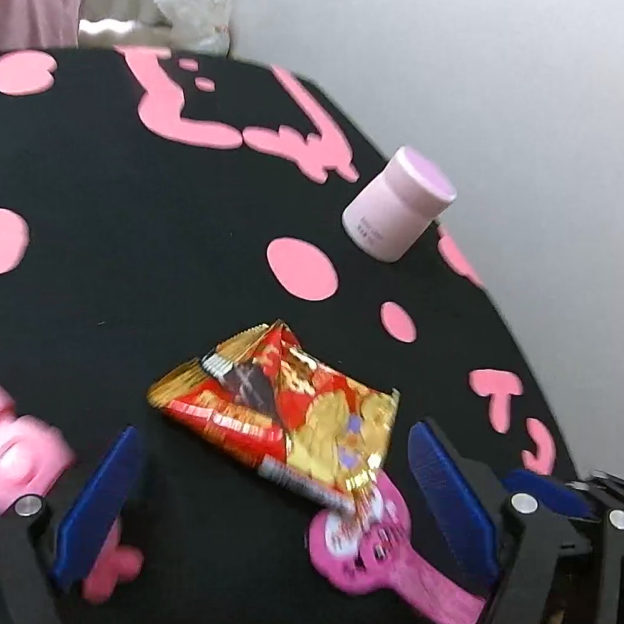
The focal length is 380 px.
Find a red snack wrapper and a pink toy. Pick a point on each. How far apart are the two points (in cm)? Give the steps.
Red snack wrapper: at (313, 429), depth ≈ 13.4 cm
Pink toy: at (361, 561), depth ≈ 12.4 cm
Offset across the image ≈ 5.7 cm
Depth offset = 13.4 − 12.4 = 1.0 cm
Straight-line distance = √(offset across the image² + depth offset²) = √(5.7² + 1.0²) = 5.8 cm
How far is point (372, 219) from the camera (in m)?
0.24
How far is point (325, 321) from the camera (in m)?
0.20
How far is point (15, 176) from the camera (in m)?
0.16
